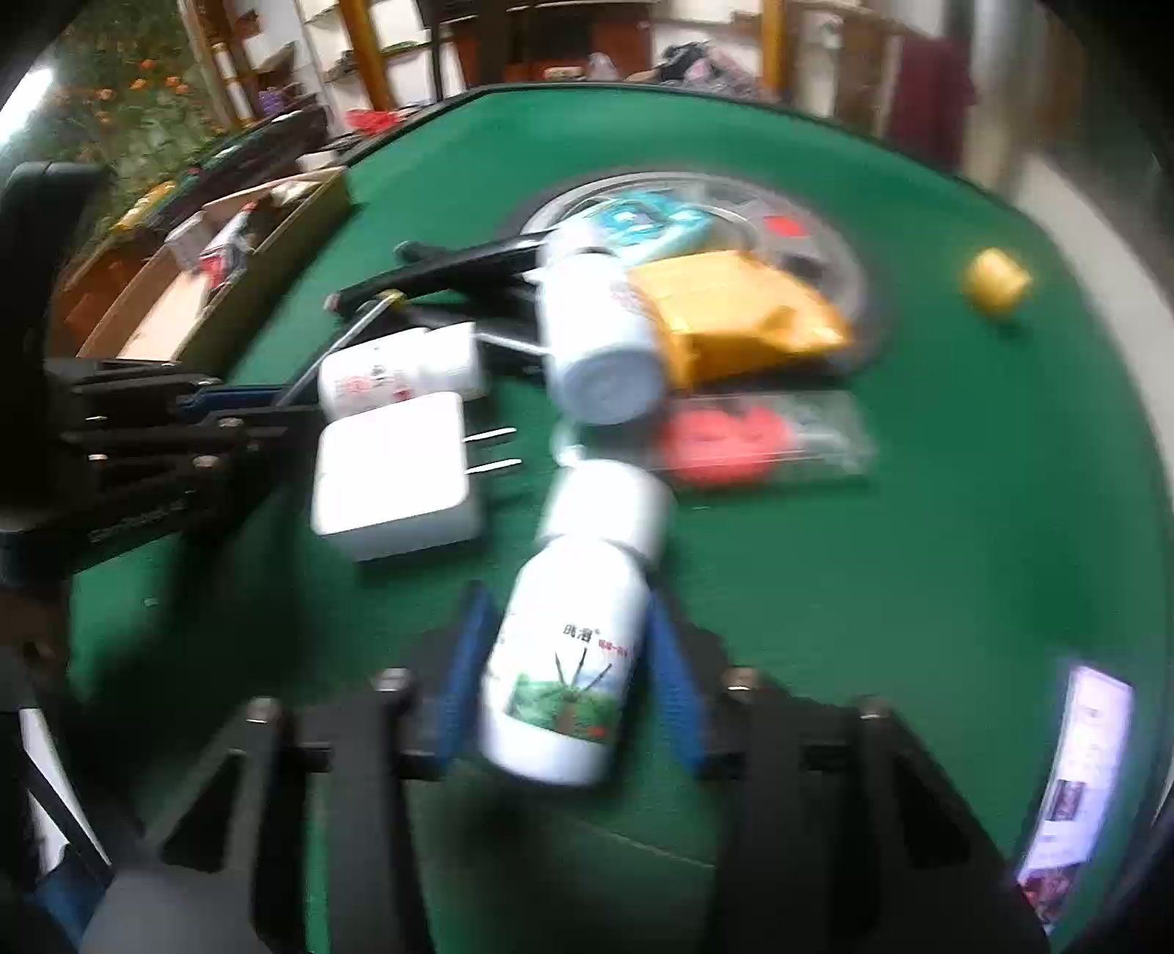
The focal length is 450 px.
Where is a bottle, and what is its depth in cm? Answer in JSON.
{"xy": [564, 654], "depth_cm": 8.8}
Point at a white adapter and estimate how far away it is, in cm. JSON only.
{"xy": [393, 472], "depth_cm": 12.4}
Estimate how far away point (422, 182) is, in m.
0.295
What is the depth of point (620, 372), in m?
0.113
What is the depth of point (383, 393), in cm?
13.8
